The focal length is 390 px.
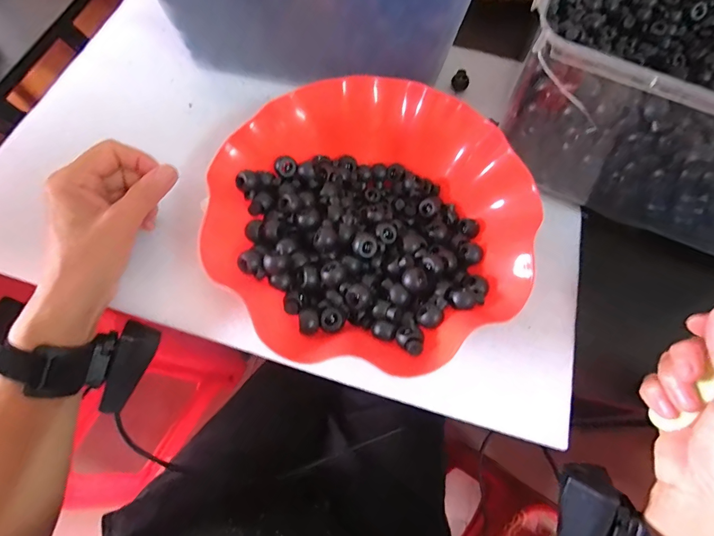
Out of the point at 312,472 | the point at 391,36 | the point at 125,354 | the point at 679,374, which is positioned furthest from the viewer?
the point at 312,472

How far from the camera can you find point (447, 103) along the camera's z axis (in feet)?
1.016

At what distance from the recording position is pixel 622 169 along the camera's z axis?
11.37 inches

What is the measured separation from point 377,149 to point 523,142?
11.7 cm

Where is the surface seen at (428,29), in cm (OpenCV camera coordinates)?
(6.0, -19.8, 32.4)

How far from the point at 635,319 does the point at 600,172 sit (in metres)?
0.146

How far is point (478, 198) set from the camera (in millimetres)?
310

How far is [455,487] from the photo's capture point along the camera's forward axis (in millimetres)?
976

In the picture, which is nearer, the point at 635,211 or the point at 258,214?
the point at 258,214

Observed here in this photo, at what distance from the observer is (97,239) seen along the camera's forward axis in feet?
0.877

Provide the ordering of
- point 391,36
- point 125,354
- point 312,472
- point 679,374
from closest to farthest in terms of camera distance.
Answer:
1. point 679,374
2. point 125,354
3. point 391,36
4. point 312,472

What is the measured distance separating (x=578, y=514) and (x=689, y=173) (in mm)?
243

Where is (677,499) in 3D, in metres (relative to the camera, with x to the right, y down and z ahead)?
(0.192, 0.138, 0.233)

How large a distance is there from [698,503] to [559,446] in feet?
0.237

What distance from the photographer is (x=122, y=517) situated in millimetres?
348

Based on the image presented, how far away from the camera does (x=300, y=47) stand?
361mm

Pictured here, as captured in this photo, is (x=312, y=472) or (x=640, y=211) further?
(x=312, y=472)

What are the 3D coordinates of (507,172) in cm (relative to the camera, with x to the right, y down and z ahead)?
(11.2, -7.1, 29.0)

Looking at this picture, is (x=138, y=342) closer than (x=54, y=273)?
No

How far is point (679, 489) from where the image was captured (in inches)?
9.18

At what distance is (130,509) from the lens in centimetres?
35.8

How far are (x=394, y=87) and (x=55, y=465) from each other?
38.1 cm

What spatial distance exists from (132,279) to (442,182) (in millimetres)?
272
